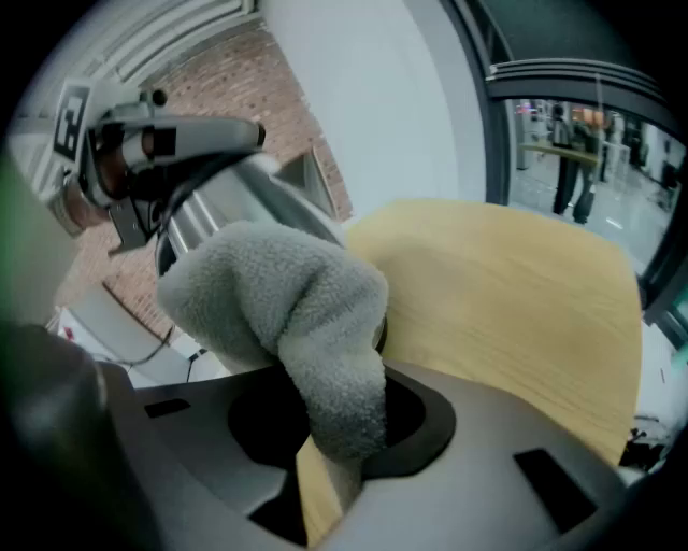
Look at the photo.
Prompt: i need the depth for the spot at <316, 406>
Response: 61 millimeters

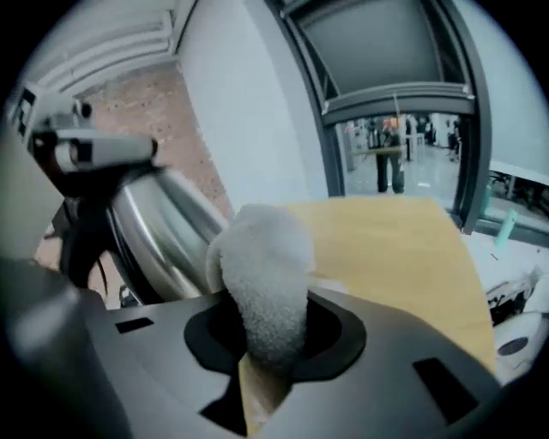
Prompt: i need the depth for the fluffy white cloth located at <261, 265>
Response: 70 millimeters

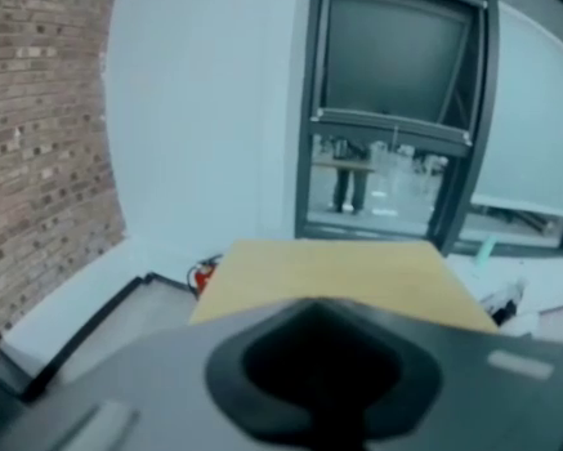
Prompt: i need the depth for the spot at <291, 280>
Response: 427 millimeters

